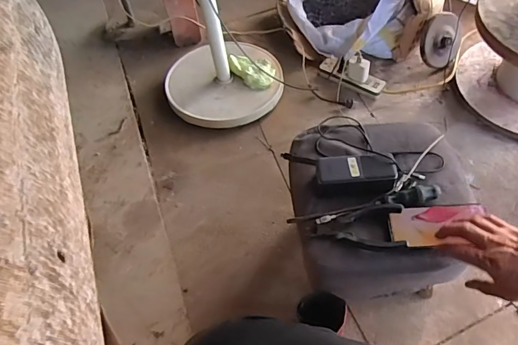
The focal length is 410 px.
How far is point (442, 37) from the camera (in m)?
1.181
